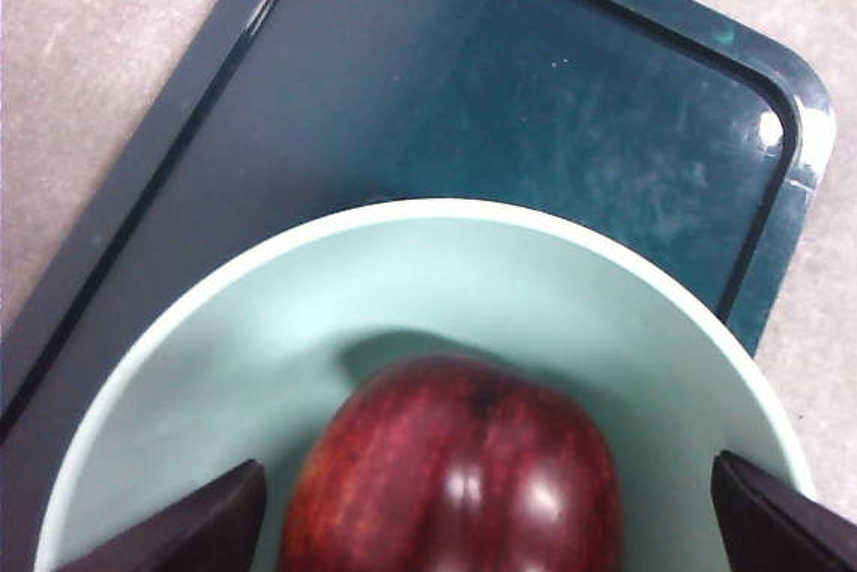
To bring the jaws onto the pale green bowl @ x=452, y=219 vertically in the wrist view, the gripper should travel 44 mm up.
In this camera frame, the fingers aim at the tray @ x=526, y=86 once they move up.
Measured along the approach axis, the fingertips are short of the tray by 91 mm.
To be level with the pale green bowl, the gripper must still advance 15 mm.
The lateral shift required before the jaws line up with the plum is 7 mm to the left.
